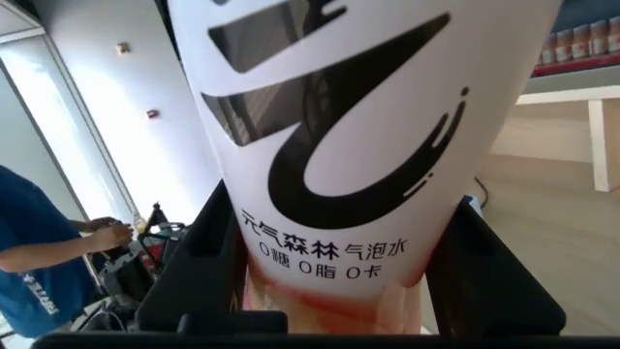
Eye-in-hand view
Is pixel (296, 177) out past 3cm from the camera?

Yes.

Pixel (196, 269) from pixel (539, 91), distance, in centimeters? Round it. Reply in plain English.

As the crow flies, pixel (196, 269) to pixel (539, 91) is 68cm.

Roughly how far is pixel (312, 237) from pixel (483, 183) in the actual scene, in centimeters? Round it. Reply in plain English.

Measured point to point, pixel (312, 237) and pixel (483, 183) are 73cm apart.

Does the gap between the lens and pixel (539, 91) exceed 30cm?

Yes.

